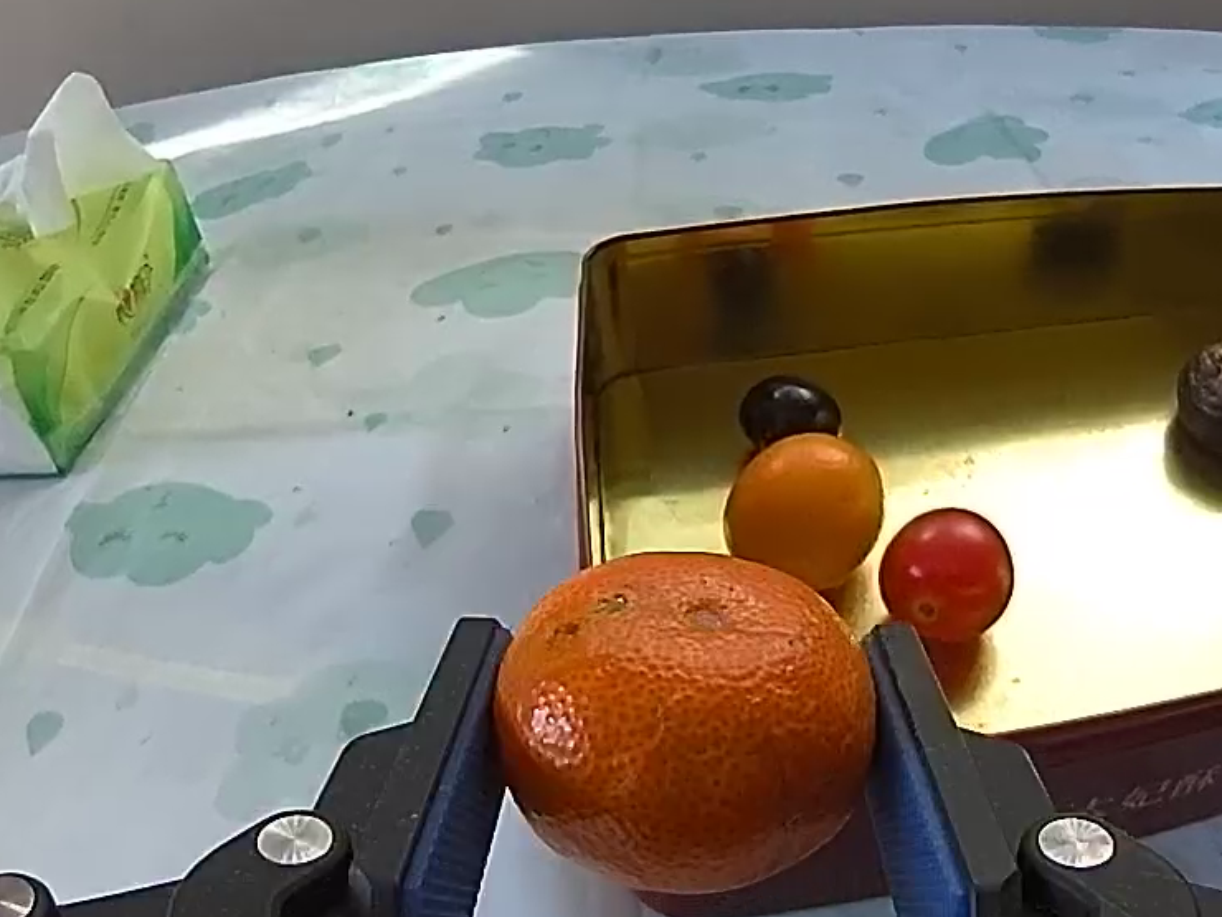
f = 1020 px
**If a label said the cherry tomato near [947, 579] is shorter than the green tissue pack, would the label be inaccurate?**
no

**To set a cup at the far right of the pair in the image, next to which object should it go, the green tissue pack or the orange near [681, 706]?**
the orange

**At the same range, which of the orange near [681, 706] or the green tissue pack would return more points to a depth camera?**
the green tissue pack

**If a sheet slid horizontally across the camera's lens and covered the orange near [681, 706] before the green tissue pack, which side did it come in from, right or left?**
right

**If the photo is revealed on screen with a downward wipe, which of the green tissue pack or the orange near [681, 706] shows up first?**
the green tissue pack

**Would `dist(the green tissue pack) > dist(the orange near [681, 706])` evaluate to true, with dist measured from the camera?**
yes

